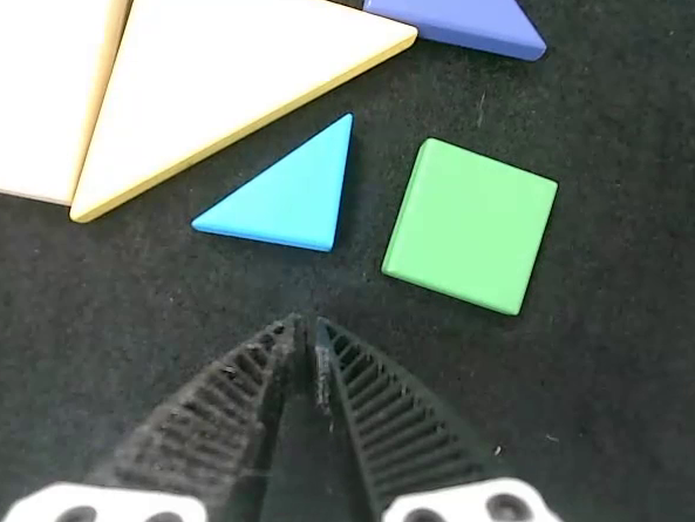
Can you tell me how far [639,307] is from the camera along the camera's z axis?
142mm

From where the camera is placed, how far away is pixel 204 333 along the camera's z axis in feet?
0.428

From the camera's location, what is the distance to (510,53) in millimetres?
141

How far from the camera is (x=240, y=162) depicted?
134mm

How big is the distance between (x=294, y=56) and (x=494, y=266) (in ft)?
0.235

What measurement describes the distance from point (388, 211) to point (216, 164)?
45 mm

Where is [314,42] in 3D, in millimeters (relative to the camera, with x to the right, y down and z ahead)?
(-8, -55, 134)

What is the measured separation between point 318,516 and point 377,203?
7.9cm

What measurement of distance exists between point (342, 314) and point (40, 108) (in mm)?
88

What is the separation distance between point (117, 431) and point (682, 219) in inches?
6.10

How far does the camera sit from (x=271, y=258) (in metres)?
0.133

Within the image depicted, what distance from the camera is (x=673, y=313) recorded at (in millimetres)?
143

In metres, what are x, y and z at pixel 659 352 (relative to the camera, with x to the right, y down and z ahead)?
(0.082, 0.024, 0.141)

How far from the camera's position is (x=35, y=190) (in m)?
0.124

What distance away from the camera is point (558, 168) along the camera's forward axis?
142 mm

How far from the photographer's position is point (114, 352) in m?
0.128

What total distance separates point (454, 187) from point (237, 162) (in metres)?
0.054

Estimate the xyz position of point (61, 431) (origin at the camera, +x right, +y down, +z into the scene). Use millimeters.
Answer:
(-68, 40, 126)
